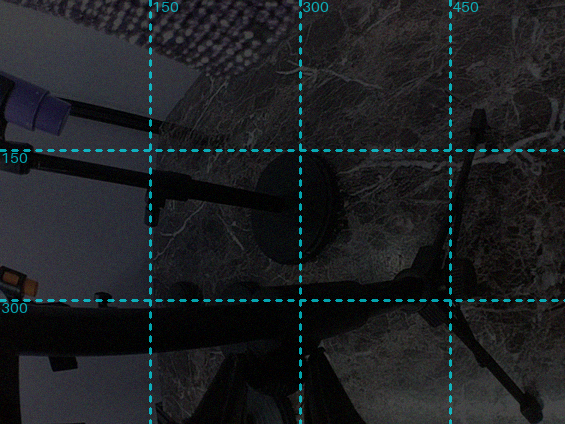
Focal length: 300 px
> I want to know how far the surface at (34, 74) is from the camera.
Looks like 498 mm.
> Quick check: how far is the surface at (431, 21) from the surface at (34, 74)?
It comes to 768 mm.
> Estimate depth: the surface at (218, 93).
The camera is 485 mm from the surface at (218, 93).
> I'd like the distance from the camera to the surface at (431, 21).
200 mm.
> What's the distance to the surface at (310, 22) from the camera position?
I'd say 322 mm.
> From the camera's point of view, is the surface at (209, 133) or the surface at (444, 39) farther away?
The surface at (209, 133) is the farther one.
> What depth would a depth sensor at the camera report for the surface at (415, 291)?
It's about 128 mm away.
